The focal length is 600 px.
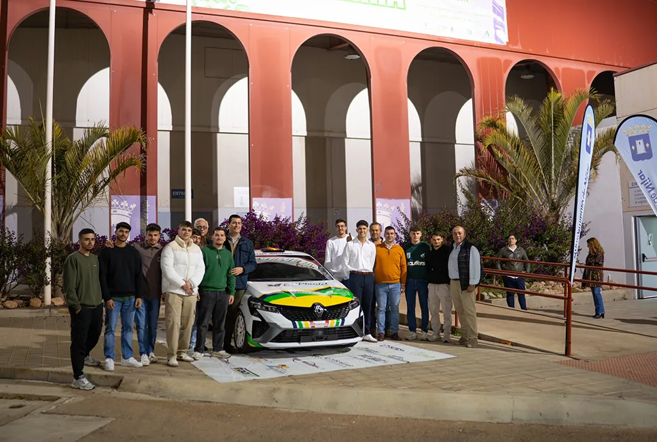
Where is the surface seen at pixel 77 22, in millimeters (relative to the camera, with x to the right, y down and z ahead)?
(-8097, -6428, 19484)

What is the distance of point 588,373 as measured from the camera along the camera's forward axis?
275 inches

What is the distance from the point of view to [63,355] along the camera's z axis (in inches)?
322

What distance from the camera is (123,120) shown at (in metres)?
16.3

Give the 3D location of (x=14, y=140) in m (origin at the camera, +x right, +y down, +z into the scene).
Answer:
(-7.02, -1.81, 13.48)

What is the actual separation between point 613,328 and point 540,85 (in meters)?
18.3

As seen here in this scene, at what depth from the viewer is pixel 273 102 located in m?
17.4

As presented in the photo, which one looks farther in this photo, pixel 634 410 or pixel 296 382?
pixel 296 382

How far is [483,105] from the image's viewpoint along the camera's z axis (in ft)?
65.5

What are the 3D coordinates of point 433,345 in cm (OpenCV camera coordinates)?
(155, 184, 889)

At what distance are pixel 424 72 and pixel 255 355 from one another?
18802mm

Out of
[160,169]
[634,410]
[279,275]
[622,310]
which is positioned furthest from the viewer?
[160,169]

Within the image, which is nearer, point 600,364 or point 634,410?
point 634,410

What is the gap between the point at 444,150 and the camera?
24656 mm

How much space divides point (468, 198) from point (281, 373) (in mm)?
12693

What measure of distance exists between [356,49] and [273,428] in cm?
1515

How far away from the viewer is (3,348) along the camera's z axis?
873cm

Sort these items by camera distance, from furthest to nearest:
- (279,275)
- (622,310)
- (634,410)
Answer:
1. (622,310)
2. (279,275)
3. (634,410)

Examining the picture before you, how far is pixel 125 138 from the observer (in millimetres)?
14359

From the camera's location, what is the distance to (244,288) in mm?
8289

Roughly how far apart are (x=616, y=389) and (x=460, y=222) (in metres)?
10.7

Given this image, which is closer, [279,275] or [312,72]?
[279,275]

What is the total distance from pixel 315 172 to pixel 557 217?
349 inches
